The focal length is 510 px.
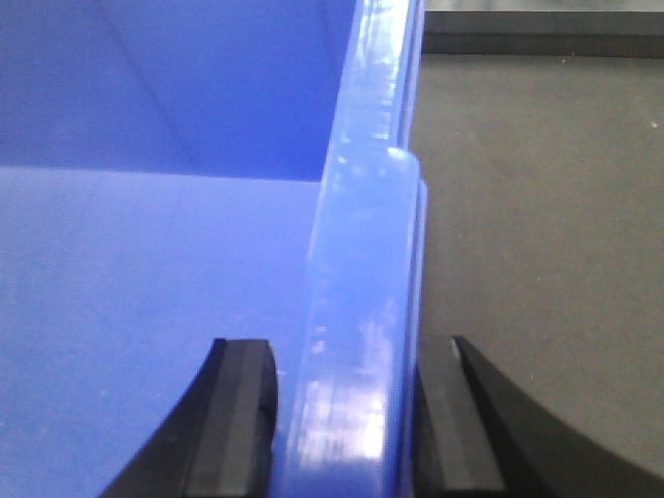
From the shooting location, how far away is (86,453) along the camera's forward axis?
0.839ft

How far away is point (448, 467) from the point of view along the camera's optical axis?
0.243ft

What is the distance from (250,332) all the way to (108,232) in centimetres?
11.5

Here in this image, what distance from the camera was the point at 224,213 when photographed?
0.315 meters

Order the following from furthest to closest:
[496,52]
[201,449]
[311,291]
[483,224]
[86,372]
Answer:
[496,52] → [483,224] → [86,372] → [311,291] → [201,449]

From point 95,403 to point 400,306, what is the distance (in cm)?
22.8

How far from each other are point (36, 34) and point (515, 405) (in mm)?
258

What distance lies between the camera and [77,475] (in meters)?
0.249

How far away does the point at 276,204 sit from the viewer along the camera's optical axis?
12.54 inches

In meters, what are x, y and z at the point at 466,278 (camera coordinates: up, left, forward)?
(-0.054, -0.155, 0.585)

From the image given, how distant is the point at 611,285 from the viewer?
0.576 m

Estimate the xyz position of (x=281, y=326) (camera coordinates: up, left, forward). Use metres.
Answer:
(-0.053, 0.027, 0.284)

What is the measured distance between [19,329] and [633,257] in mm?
610

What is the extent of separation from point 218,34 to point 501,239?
48.5cm

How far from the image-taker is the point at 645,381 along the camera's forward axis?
502mm

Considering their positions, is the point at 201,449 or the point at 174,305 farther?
the point at 174,305

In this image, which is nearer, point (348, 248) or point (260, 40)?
point (348, 248)

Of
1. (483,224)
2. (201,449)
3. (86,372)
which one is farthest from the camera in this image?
(483,224)

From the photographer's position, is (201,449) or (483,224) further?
(483,224)

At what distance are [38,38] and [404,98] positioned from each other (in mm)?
199

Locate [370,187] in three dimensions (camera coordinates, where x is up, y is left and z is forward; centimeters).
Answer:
(1.0, -0.9, 11.4)

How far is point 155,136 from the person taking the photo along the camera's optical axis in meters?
0.303

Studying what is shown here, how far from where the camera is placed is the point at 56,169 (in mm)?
370
